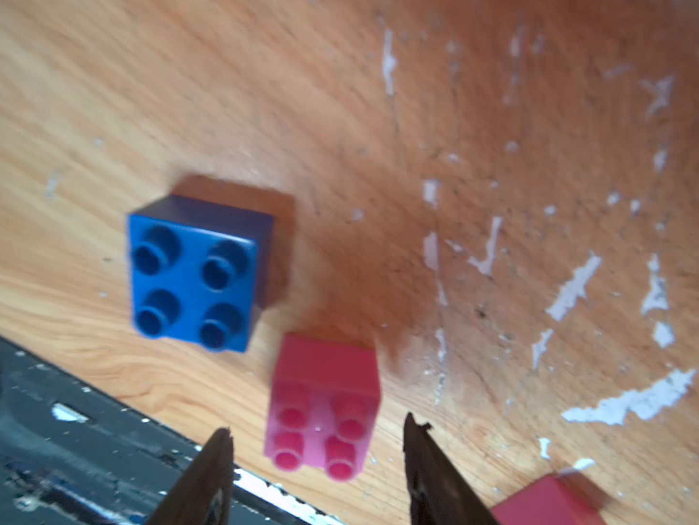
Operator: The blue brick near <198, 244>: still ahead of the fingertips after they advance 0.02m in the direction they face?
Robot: No.
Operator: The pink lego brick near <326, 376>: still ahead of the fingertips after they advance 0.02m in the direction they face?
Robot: No.
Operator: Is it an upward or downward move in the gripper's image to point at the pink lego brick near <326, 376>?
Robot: up
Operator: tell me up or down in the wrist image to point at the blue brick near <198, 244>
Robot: up
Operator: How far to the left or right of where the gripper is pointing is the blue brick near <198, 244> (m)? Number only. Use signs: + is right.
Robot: -0.030
